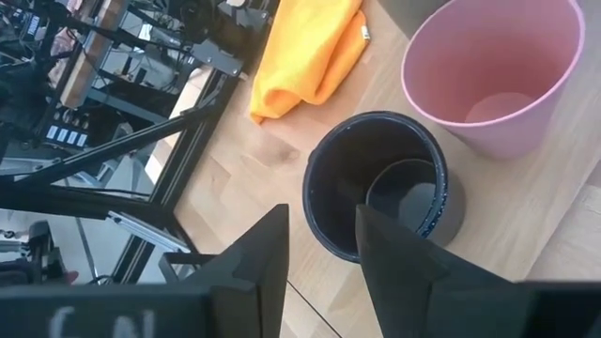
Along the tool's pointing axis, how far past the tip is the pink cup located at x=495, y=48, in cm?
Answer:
12.5
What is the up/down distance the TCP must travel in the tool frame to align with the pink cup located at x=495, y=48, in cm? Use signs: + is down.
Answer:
-6.0
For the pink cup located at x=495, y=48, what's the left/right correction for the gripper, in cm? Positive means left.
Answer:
-12.1
